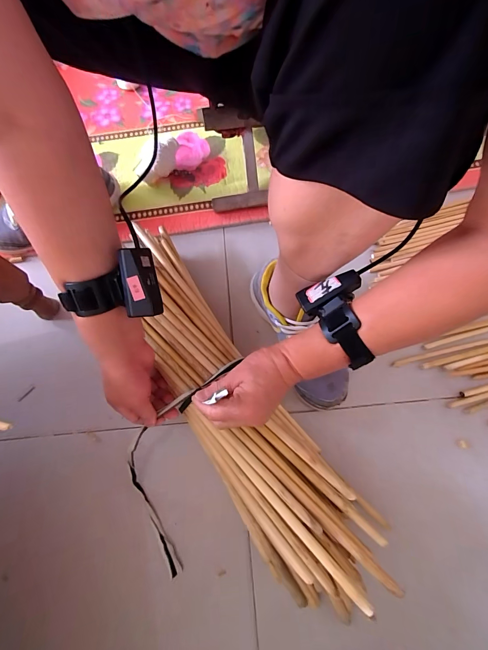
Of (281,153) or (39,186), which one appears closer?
(281,153)

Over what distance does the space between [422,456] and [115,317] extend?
48.5cm

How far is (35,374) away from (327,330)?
1.610ft

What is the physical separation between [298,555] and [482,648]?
0.29m

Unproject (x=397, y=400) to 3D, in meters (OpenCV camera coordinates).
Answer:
(0.247, 0.121, 0.492)

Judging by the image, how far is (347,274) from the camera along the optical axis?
332mm

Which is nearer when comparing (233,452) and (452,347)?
(233,452)

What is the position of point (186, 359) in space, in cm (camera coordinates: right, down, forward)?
(-7.8, 4.7, 41.9)

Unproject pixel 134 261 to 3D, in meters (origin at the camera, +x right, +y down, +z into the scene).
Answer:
(-0.108, -0.063, 0.305)

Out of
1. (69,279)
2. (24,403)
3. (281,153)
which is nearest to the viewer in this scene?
(281,153)

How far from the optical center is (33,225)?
0.27 meters

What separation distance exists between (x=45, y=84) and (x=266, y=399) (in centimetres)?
32.8

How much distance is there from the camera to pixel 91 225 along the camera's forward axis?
0.29 m

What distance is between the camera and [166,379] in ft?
1.41

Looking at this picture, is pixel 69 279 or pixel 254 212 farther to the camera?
pixel 254 212

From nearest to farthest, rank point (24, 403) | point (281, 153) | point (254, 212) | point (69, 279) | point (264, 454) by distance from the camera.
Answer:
1. point (281, 153)
2. point (69, 279)
3. point (264, 454)
4. point (24, 403)
5. point (254, 212)

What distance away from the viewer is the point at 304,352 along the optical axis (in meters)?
0.33

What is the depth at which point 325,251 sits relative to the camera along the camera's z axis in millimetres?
293

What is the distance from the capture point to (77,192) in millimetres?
275

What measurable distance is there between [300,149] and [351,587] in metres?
0.41

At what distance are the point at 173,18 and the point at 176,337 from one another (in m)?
0.32

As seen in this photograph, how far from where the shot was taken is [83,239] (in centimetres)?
28.8

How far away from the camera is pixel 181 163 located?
0.65 meters
